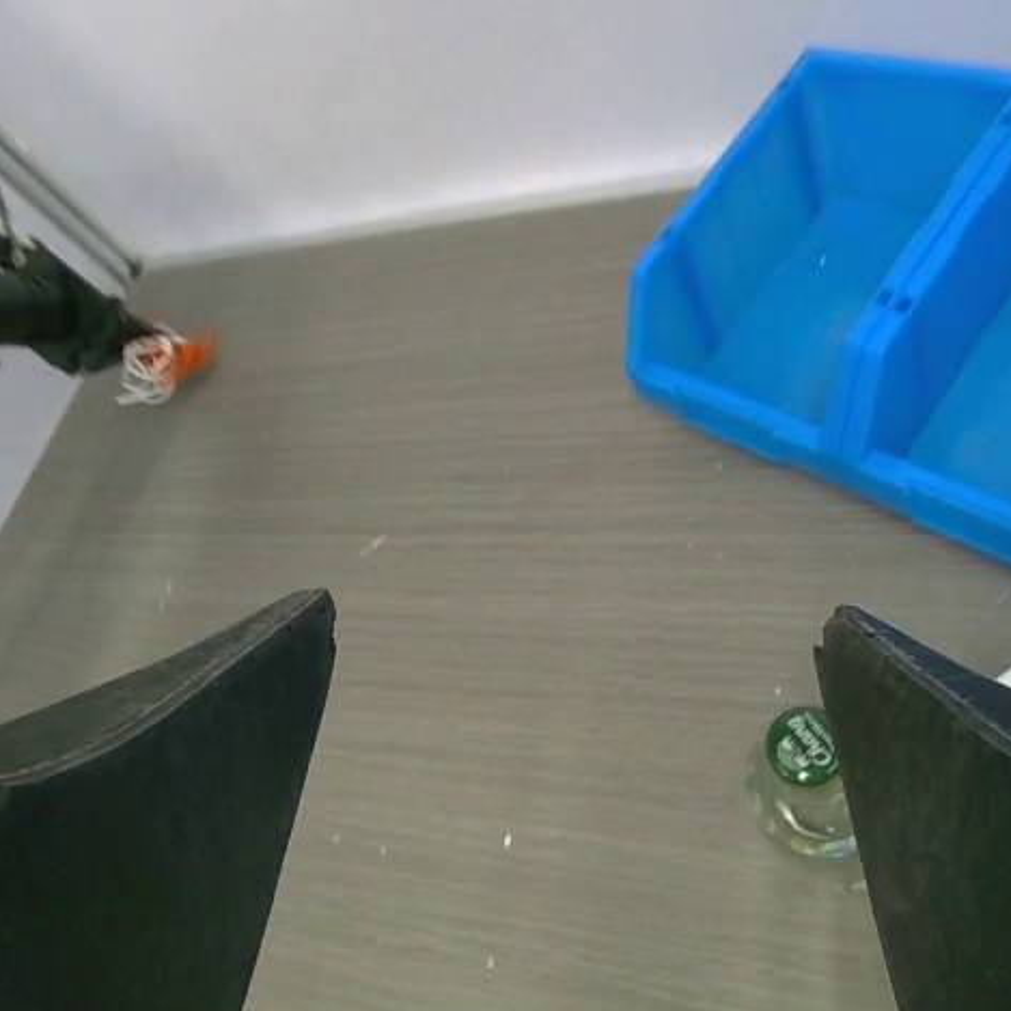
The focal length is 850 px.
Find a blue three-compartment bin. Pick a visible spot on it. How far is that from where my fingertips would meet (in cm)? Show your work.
Where the fingertips would meet: pixel (571, 618), depth: about 14.9 cm
Blue three-compartment bin: pixel (968, 296), depth: about 47.1 cm
Forward = object depth - fingertip depth = 47.1 - 14.9 = 32.2 cm
Right of the fingertips: about 21.7 cm
Down from the fingertips: about -14.1 cm
Distance = sqrt(forward^2 + right^2 + down^2) = sqrt(32.2^2 + 21.7^2 + (-14.1)^2) = 41.3 cm
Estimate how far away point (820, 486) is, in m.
0.512
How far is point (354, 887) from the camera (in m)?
0.490
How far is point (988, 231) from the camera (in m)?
0.455
